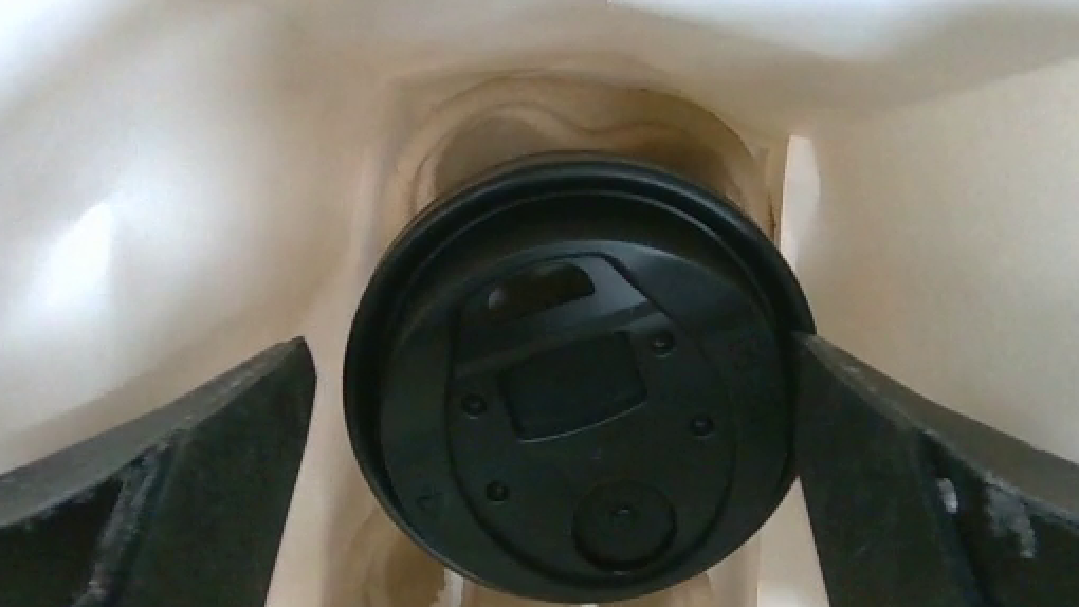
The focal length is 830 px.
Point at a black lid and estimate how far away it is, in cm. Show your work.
Location: (568, 369)
Endpoints: (545, 597), (603, 156)
Span in pixels = √((603 - 545)² + (597 - 156)²) = 445 px
Actual span ≈ 8.2 cm
Depth = focal length × actual span / span in pixels = 830 × 8.2 / 445 = 15.3 cm
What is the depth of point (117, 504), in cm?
8.3
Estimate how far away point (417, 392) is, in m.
0.14
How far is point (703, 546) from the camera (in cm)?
15.1
